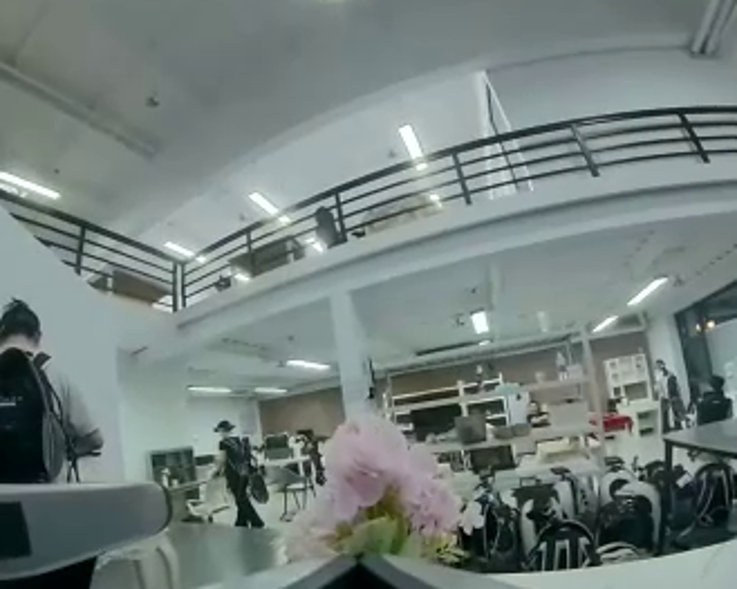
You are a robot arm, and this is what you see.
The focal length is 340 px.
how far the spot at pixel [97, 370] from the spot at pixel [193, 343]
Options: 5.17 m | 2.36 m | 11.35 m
2.36 m
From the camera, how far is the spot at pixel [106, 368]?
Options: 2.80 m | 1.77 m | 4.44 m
1.77 m
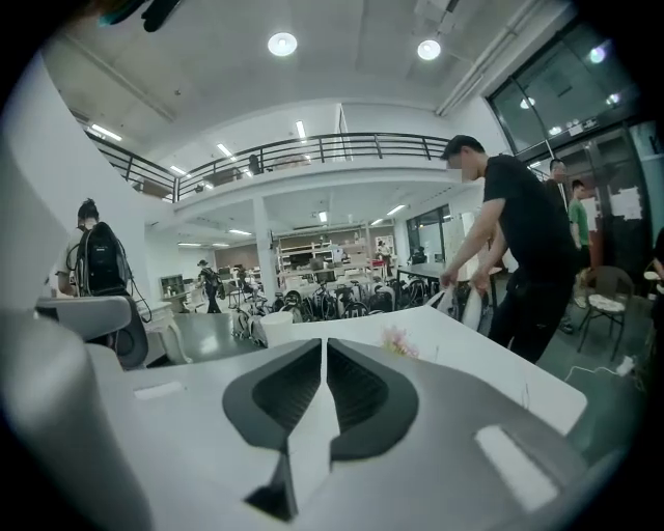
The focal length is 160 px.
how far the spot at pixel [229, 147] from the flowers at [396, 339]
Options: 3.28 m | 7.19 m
7.19 m
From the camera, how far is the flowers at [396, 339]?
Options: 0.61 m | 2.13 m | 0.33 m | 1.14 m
0.33 m
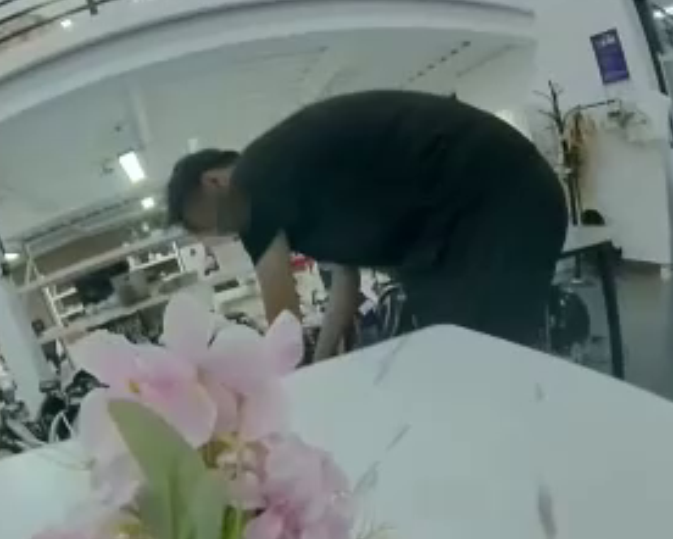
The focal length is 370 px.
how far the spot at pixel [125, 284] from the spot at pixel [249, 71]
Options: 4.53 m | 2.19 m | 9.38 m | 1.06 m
2.19 m
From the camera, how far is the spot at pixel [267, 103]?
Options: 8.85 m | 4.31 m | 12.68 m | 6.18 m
4.31 m
